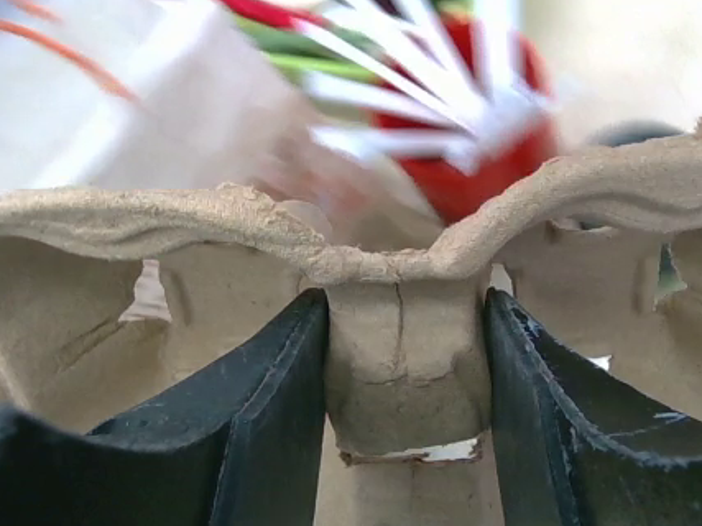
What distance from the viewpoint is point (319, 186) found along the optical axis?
44.4cm

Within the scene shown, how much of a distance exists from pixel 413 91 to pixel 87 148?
0.192 metres

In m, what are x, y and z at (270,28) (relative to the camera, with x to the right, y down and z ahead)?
(-0.070, -0.205, 0.564)

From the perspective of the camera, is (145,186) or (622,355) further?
(145,186)

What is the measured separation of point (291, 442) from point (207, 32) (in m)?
0.271

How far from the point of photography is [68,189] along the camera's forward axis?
12.5 cm

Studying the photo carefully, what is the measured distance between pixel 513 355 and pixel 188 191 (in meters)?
0.066

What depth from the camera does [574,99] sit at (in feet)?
1.652

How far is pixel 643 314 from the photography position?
15.5cm

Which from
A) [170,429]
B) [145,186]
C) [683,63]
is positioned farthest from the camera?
[683,63]

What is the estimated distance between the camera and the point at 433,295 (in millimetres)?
125

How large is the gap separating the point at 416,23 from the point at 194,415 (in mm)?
351

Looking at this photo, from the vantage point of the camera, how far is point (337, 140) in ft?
1.053

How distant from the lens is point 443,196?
40.0 cm

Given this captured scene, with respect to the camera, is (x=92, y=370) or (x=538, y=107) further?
(x=538, y=107)

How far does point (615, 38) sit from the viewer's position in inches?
19.92

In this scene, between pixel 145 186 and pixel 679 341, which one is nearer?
pixel 679 341

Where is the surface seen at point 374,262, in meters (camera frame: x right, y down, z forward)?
(0.004, 0.000, 0.120)

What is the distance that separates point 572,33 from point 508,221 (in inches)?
18.77

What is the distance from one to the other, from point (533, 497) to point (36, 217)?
0.100m

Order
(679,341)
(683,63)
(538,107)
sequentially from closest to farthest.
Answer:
(679,341)
(538,107)
(683,63)

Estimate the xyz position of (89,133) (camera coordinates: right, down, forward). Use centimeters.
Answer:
(-12.2, -6.1, 31.3)

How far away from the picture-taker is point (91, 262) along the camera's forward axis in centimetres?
16.6
